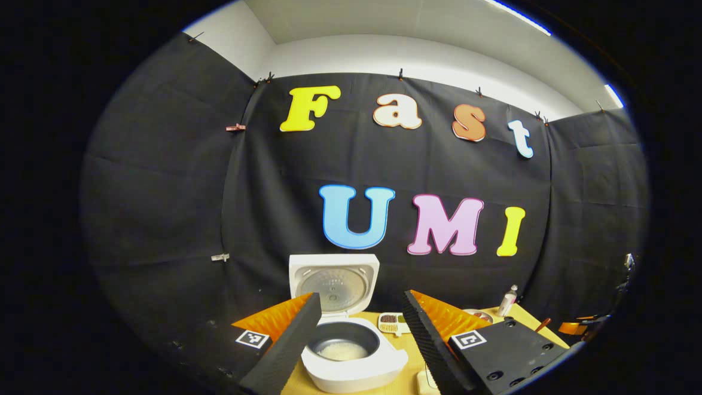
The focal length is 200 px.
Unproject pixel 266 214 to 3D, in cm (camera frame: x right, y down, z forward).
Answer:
(-40.5, 8.5, 84.7)

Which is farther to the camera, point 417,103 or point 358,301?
point 417,103

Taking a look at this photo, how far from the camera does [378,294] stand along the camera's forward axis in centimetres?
79.1

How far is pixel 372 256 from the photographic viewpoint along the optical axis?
0.482 meters

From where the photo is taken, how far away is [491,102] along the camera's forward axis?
29.82 inches

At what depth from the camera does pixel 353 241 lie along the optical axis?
82.0 cm

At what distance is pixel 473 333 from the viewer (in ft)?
0.176

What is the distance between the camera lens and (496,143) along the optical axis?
2.487 feet

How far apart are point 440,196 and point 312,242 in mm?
627

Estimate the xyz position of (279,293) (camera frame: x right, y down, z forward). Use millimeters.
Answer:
(-384, 563, 833)

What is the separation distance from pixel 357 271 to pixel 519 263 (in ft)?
3.289

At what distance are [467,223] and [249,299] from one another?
4.023 feet

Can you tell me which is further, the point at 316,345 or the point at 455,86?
the point at 455,86

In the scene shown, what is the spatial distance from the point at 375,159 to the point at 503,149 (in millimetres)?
712

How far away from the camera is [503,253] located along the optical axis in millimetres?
723

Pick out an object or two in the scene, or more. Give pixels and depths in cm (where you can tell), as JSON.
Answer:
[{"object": "little rice", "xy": [342, 351], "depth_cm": 40.4}, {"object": "white rice cooker", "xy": [359, 371]}]

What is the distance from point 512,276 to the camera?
2.327 ft
